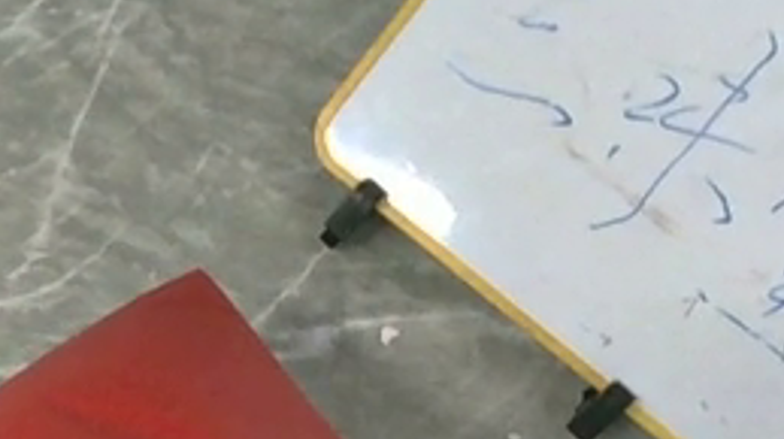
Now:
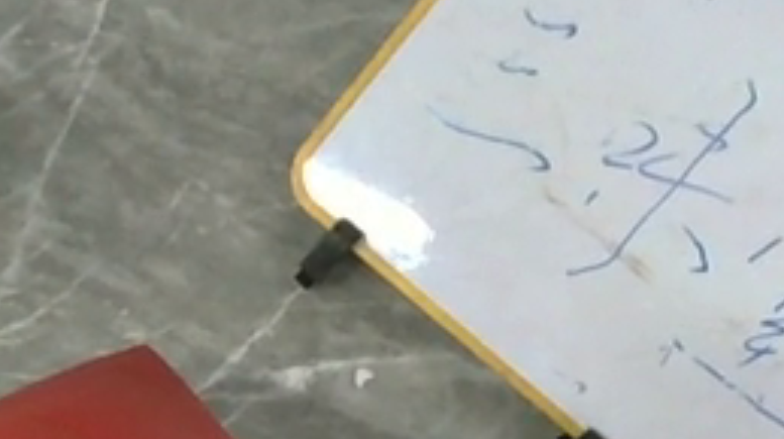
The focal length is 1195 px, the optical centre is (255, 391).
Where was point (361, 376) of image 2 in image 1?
[387, 334]
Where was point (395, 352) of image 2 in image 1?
[420, 310]
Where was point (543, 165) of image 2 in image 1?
[565, 119]
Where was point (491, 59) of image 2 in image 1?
[512, 15]
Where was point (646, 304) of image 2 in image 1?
[669, 256]
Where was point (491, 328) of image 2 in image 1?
[516, 283]
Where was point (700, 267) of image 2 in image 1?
[724, 219]
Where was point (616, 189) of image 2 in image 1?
[637, 142]
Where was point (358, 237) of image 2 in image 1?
[381, 197]
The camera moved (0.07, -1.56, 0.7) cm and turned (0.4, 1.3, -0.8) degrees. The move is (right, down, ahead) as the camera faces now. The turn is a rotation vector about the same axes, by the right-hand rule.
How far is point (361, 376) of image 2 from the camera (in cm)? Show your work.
Match in image 1: (387, 334)
Lens distortion: small
With the camera's turn undone = (387, 334) rotated by (-0.4, -1.3, 0.8) degrees = (360, 344)
Parallax in y = 344 - 376 = -32 px
Pixels from centre = 344 - 391 = -47 px
Depth = (focal length * move down - pixels from centre * move ahead) / parallax = (1195 * (-1.56) - (-47) * 0.7) / (-32) = (-1864.2 - (-32.9)) / (-32) = -1831.3 / (-32) = 57.2 cm
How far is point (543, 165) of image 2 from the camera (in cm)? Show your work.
Match in image 1: (565, 119)
Lens distortion: small
With the camera's turn undone = (565, 119) rotated by (-0.4, -1.3, 0.8) degrees = (539, 133)
Parallax in y = 133 - 165 = -32 px
Pixels from centre = 133 - 391 = -258 px
Depth = (focal length * move down - pixels from centre * move ahead) / parallax = (1195 * (-1.56) - (-258) * 0.7) / (-32) = (-1864.2 - (-180.6)) / (-32) = -1683.6 / (-32) = 52.6 cm
